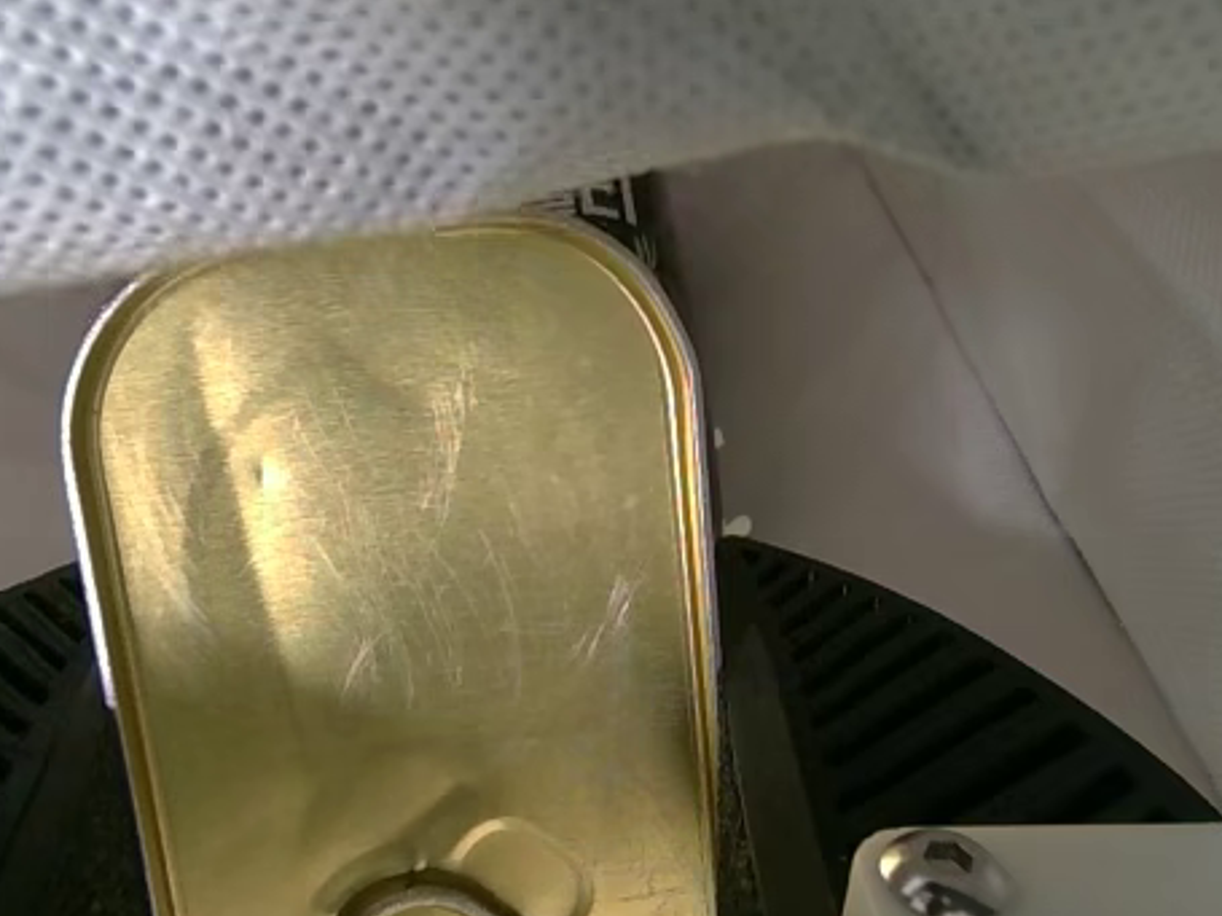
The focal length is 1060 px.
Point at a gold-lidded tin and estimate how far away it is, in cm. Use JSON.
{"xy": [388, 479], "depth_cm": 9.3}
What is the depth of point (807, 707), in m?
0.087
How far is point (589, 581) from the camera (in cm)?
9.6
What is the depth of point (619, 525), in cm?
9.5
